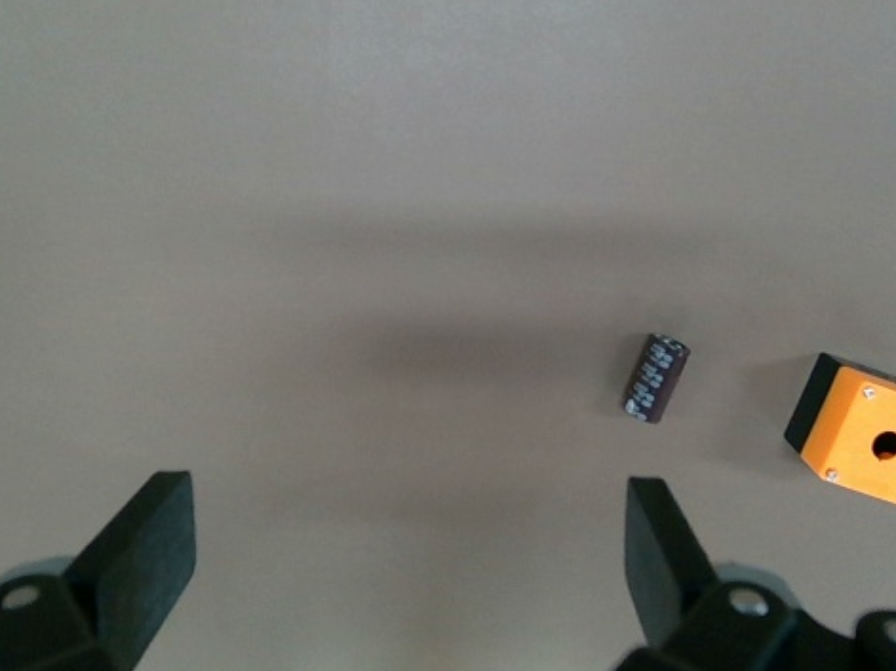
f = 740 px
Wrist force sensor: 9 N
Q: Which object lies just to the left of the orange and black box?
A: a small dark cylinder
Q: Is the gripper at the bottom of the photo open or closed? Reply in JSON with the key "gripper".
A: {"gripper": "open"}
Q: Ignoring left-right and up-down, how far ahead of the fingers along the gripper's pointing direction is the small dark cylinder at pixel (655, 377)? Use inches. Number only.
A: 14.4
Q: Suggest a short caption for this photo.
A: Gripper over a nearly empty grey surface
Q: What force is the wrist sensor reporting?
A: 9 N
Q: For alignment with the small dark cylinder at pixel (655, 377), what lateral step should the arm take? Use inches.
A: right by 6.0
